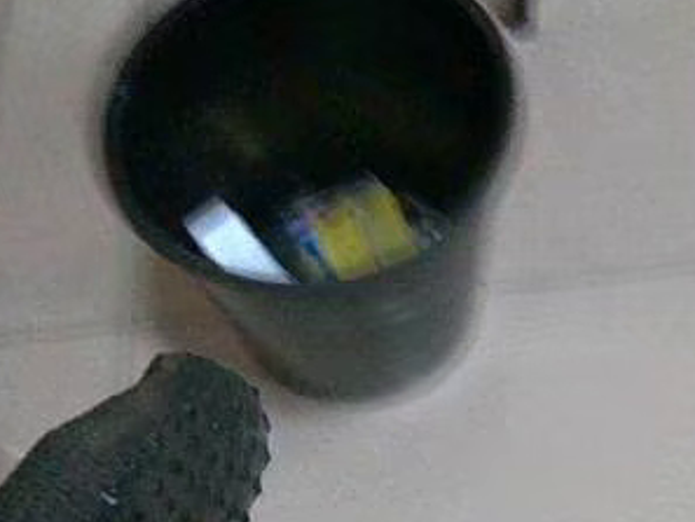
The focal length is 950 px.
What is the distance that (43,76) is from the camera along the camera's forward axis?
0.94 meters

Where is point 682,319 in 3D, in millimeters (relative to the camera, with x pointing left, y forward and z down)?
(-277, 759, 48)

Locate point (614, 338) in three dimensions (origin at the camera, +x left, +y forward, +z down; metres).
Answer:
(-0.219, 0.760, 0.064)

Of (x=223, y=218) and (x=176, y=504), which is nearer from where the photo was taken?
(x=176, y=504)

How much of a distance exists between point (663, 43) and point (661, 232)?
200 millimetres

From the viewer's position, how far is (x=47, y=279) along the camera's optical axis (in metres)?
0.86

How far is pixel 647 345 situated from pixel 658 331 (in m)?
0.02

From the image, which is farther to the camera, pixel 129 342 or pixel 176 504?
pixel 129 342

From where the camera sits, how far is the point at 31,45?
0.96 m

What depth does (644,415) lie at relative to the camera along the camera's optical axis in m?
0.73

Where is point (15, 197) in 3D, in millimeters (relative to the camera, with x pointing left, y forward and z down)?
(288, 894, -54)

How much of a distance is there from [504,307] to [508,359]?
4.6cm

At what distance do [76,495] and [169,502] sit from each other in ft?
0.04

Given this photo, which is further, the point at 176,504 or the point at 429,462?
the point at 429,462

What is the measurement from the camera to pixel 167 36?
2.139 ft

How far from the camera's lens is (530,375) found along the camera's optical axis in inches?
29.80

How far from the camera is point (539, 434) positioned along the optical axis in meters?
0.73

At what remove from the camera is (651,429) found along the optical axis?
0.72m

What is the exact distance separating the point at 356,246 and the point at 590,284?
0.654 ft

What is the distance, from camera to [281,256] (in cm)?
78.5

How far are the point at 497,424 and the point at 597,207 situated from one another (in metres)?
0.22
